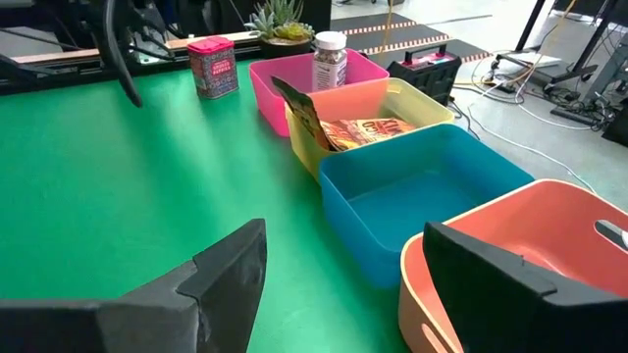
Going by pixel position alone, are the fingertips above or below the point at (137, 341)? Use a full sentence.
The fingertips appear above the point at (137, 341) in the photo.
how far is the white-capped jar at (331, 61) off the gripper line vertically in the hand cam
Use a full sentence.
The TCP, moving up or down in the tool frame to center on the white-capped jar at (331, 61), needs to go 52 mm up.
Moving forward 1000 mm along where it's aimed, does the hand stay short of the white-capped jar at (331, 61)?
no
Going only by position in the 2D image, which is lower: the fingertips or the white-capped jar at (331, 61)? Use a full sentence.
The fingertips are lower in the 2D image.
